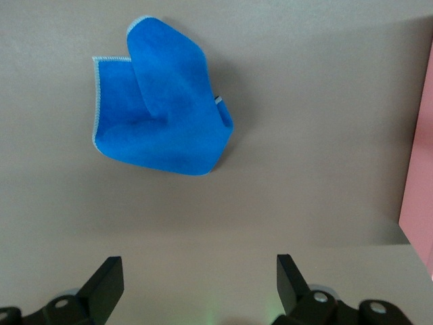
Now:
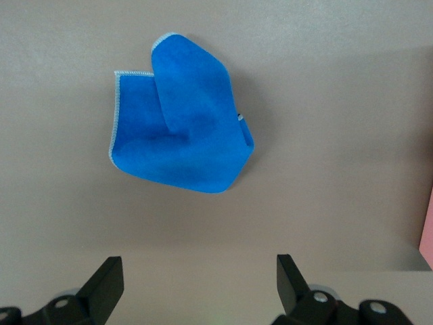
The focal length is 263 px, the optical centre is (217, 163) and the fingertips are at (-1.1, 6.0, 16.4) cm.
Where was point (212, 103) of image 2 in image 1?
[188, 85]
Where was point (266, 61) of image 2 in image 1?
[242, 42]
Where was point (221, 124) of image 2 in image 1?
[197, 105]
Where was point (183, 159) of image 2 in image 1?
[163, 142]
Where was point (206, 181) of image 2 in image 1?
[188, 164]
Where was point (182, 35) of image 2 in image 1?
[156, 18]
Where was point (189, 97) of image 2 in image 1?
[166, 80]
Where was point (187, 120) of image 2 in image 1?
[166, 104]
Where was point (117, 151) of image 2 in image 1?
[100, 137]
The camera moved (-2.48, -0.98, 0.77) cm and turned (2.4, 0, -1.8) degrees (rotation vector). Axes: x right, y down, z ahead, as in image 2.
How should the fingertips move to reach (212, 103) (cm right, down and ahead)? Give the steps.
Same point in image 1: (188, 85)
Lens distortion: small
Corrected for the turn = (188, 85) rotated by (-2.4, 0, 1.8) degrees = (191, 96)
Shift in x = 191 - 212 = -21 px
Pixels from centre = 191 - 217 = -26 px
Depth = (focal length * move right - pixels from centre * move ahead) / shift = (263 * (-2.48) - (-26) * 0.77) / (-21) = (-652.24 - (-20.02)) / (-21) = -632.22 / (-21) = 30.1 cm
Right of the camera = (x - centre x) * depth / focal length = (212 - 217) * 30.1 / 263 = -0.6 cm
Down from the camera = (y - centre y) * depth / focal length = (103 - 163) * 30.1 / 263 = -6.9 cm
Offset = (right, down, depth) - fingertips = (-0.6, -6.9, 30.1) - (-1.1, 6.0, 16.4) = (0.5, -12.9, 13.7) cm
Between the fingers? no
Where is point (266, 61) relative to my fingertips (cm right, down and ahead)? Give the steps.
Same point in image 1: (242, 42)
Lens distortion: small
Corrected for the turn = (242, 42) rotated by (-2.4, 0, 1.8) degrees = (245, 56)
Shift in x = 245 - 266 = -21 px
Pixels from centre = 245 - 217 = 28 px
Depth = (focal length * move right - pixels from centre * move ahead) / shift = (263 * (-2.48) - 28 * 0.77) / (-21) = (-652.24 - 21.56) / (-21) = -673.8 / (-21) = 32.1 cm
Right of the camera: about 6.0 cm
Down from the camera: about -12.6 cm
Offset = (right, down, depth) - fingertips = (6.0, -12.6, 32.1) - (-1.1, 6.0, 16.4) = (7.1, -18.6, 15.7) cm
Between the fingers? no
